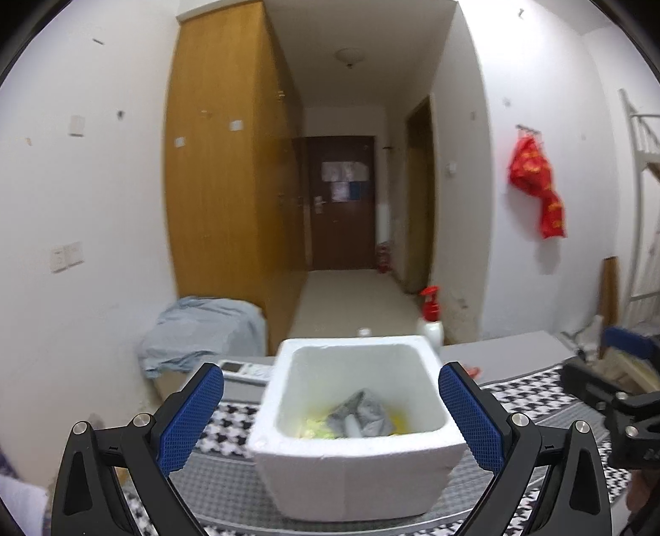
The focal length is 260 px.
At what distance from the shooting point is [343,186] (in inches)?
144.70

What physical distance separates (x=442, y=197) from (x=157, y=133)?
6.567 feet

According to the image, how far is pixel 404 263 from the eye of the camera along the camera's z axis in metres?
2.96

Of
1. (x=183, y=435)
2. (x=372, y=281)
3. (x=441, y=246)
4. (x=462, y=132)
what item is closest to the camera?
(x=183, y=435)

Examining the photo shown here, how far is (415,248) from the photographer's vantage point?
277.9 cm

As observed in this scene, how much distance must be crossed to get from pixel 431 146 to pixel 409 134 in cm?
51.8

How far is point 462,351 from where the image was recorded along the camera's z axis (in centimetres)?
51.2

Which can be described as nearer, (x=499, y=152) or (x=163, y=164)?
(x=499, y=152)

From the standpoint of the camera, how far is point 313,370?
305mm

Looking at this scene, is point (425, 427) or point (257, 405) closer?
point (425, 427)

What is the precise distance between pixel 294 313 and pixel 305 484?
7.529ft

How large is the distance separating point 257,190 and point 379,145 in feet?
9.27

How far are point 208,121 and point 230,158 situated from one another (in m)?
0.29

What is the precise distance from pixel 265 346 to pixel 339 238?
105.28 inches

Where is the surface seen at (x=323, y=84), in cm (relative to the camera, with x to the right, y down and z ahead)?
(-8.4, -225.8, 260.5)

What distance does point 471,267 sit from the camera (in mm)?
1453

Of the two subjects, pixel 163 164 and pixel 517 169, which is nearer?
pixel 517 169

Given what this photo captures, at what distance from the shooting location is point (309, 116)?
341.0 centimetres

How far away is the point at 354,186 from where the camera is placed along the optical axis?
367.1 cm

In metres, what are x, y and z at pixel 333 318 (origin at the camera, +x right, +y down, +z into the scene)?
(0.033, 0.468, 2.378)

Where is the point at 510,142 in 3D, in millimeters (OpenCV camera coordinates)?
(997, -727, 1067)

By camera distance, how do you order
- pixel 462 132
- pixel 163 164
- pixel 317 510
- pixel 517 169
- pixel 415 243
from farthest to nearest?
pixel 415 243 → pixel 462 132 → pixel 163 164 → pixel 517 169 → pixel 317 510

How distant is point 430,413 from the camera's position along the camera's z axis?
213mm
